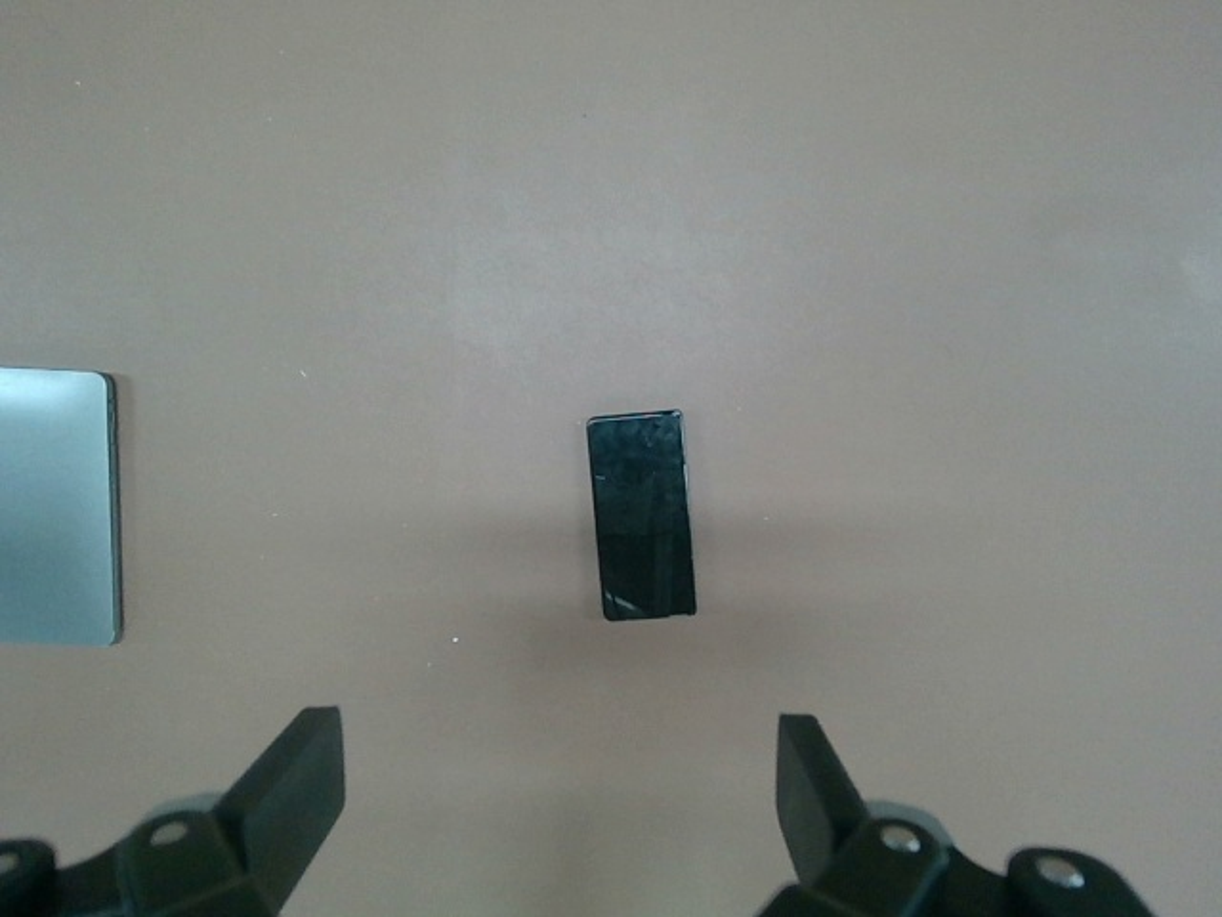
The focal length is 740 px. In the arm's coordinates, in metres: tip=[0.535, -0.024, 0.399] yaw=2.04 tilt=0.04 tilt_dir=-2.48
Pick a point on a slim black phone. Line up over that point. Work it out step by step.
Slim black phone: pixel (638, 467)
Where the gripper would land: (600, 499)
Error right in the picture ≈ 0.029 m
Error up in the picture ≈ 0.024 m
Picture right, in the arm's axes = (cos(yaw), sin(yaw)) = (cos(2.04), sin(2.04)) = (-0.452, 0.892)
Picture up, in the arm's axes = (-sin(yaw), cos(yaw)) = (-0.892, -0.452)
Move = error right × picture right + error up × picture up = 0.029 × (-0.452, 0.892) + 0.024 × (-0.892, -0.452) = (-0.035, 0.015) m
Target = tip + move = (0.535, -0.024) + (-0.035, 0.015) = (0.500, -0.009) m
Length of the move = √((-0.035)² + 0.015²) = 0.038 m
Lined up before the move (within 0.02 m)? 0.038 ≥ 0.02, so no
